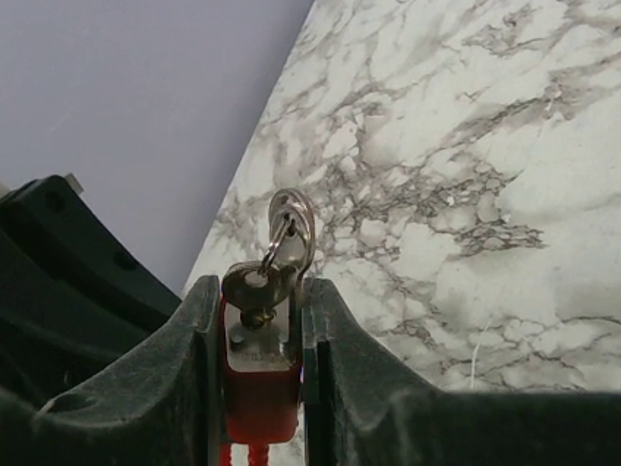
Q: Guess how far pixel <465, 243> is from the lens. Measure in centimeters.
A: Approximately 37.1 centimeters.
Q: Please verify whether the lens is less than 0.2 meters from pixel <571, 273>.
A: No.
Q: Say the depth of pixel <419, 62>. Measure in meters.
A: Approximately 0.513 meters.
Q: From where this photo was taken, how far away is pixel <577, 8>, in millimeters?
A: That's 373 millimeters.
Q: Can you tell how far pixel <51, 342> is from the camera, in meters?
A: I'd say 0.180 meters.
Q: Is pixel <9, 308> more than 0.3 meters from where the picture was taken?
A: No.
